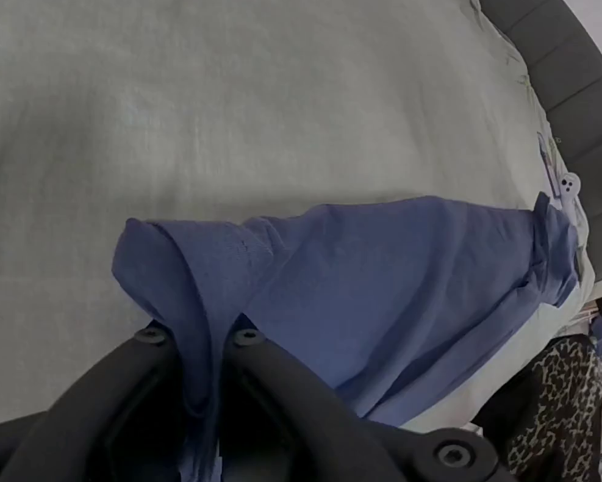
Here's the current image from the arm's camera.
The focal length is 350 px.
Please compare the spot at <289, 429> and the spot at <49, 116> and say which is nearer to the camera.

The spot at <289, 429>

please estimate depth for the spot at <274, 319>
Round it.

Approximately 15 cm

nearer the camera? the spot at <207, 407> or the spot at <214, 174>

The spot at <207, 407>

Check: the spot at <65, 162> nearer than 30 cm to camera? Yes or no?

Yes

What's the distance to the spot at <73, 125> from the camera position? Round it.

Approximately 12 cm

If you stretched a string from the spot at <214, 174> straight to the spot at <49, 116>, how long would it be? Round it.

Approximately 8 cm

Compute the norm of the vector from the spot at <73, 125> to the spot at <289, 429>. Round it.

Approximately 14 cm

